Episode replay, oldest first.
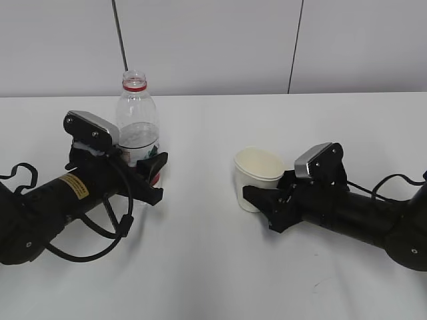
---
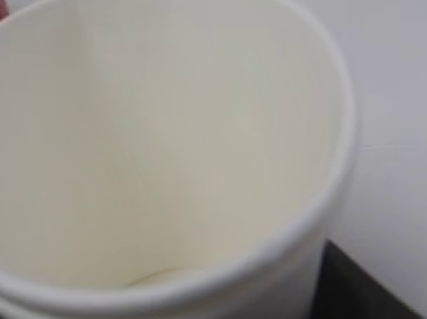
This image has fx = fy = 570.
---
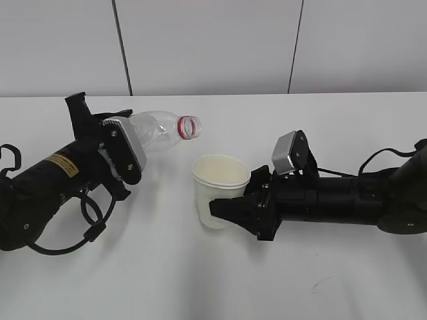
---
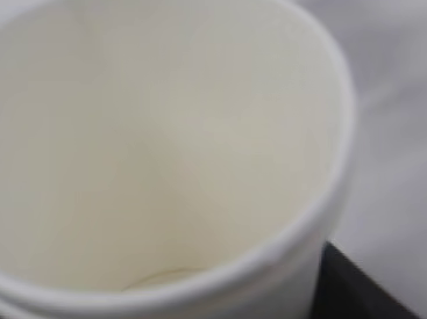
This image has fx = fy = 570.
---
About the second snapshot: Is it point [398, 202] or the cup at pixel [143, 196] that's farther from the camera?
point [398, 202]
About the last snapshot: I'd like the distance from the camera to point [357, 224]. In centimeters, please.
21.5
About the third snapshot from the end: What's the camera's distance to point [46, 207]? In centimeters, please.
11.9
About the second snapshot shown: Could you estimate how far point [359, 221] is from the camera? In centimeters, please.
18.0
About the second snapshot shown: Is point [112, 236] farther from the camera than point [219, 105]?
Yes.
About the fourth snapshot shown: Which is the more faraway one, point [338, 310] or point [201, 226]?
point [201, 226]
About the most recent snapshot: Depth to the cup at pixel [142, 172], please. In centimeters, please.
14.0
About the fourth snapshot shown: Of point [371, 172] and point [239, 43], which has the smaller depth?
point [239, 43]
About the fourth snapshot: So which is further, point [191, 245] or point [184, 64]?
point [191, 245]
